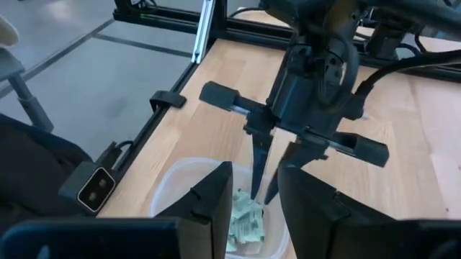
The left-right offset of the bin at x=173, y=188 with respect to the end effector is 0.087m to the left.
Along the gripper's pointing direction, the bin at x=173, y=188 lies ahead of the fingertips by 0.158m.
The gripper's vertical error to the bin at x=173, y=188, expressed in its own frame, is 0.119m down.
